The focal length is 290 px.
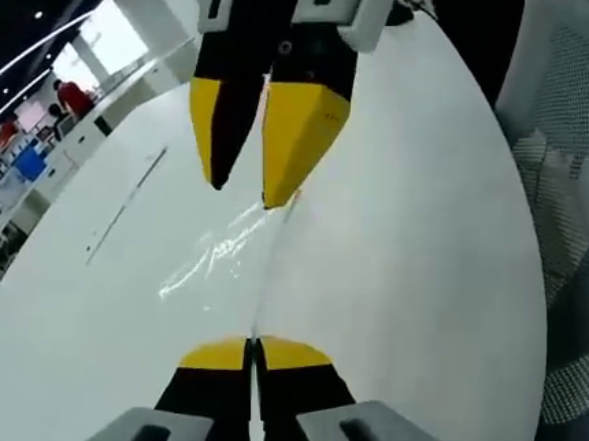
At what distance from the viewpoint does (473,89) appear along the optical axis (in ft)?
0.992

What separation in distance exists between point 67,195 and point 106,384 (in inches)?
30.84

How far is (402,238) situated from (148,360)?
25.6 centimetres

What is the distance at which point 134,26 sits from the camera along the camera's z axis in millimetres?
3616

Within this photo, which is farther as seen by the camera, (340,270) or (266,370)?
(340,270)

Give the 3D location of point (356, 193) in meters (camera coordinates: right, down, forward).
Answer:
(0.061, -0.025, 0.277)

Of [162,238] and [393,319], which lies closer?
[393,319]

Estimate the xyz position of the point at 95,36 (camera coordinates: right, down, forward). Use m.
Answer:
(-3.896, -3.757, 3.946)

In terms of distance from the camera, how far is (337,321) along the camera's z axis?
20.4 centimetres

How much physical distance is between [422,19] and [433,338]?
69.2 cm

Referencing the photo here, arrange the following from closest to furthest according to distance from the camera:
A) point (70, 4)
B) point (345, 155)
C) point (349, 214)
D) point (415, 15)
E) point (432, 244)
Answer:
point (432, 244), point (349, 214), point (345, 155), point (415, 15), point (70, 4)

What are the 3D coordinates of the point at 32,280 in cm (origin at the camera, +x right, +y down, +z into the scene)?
(-60.1, 15.6, 46.0)

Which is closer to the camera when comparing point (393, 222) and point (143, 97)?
point (393, 222)

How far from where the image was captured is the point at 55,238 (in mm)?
541

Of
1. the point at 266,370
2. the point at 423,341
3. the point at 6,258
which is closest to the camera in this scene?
the point at 266,370

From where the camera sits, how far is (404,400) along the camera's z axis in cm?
14.8

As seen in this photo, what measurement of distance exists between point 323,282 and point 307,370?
149 millimetres

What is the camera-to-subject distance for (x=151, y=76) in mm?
2684

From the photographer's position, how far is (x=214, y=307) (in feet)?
0.827

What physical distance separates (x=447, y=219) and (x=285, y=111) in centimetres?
18.4

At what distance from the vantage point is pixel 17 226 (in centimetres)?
261.5

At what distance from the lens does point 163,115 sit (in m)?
0.771

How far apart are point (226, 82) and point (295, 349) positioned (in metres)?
0.106
